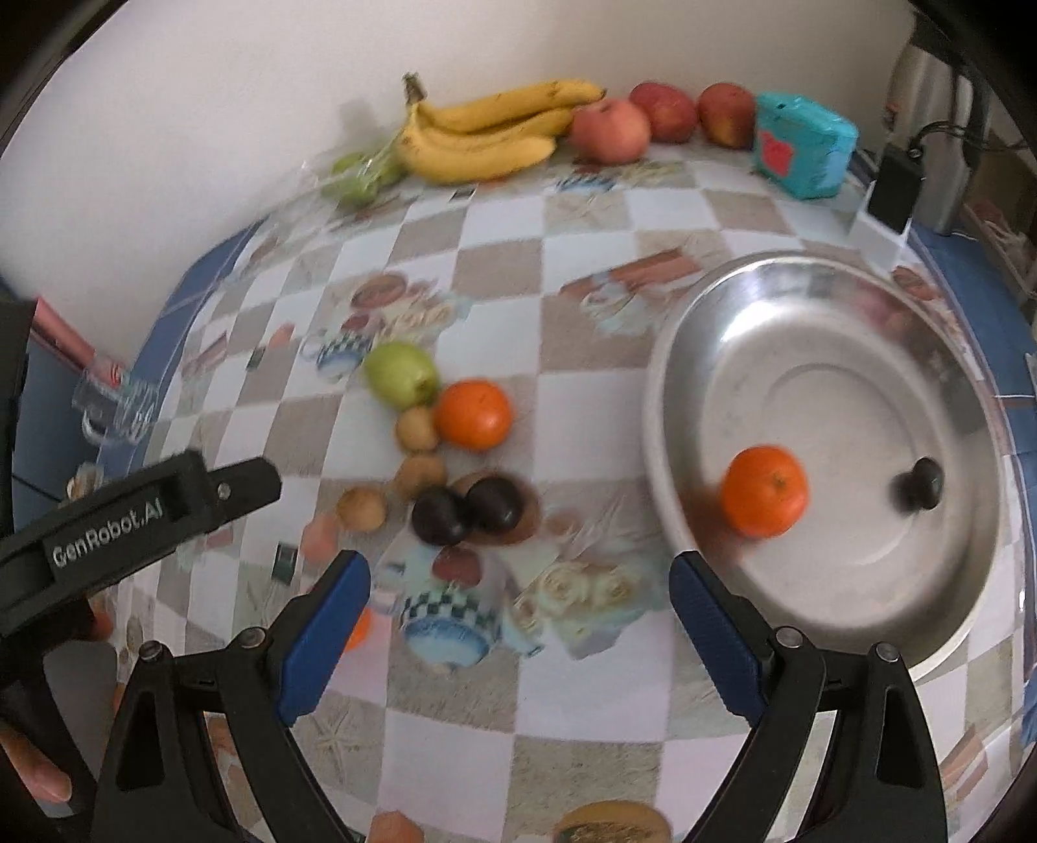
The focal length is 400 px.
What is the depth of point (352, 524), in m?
0.187
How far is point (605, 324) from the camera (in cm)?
21.9
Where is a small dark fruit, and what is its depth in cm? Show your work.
Location: (494, 502)
Edge pixels: (484, 477), (509, 530)
Span in pixels = √((509 - 484)² + (530 - 477)²) = 59 px
Physical span ≈ 2.6 cm
Distance from the camera = focal length · physical span / span in pixels = 400 · 2.6 / 59 = 17.6 cm
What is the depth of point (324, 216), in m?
0.390
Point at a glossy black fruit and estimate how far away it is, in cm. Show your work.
Location: (441, 519)
Edge pixels: (441, 487), (441, 545)
Span in pixels = 545 - 487 = 58 px
Physical span ≈ 2.7 cm
Distance from the camera = focal length · physical span / span in pixels = 400 · 2.7 / 58 = 18.6 cm
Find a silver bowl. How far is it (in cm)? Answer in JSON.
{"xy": [808, 355], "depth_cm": 18.0}
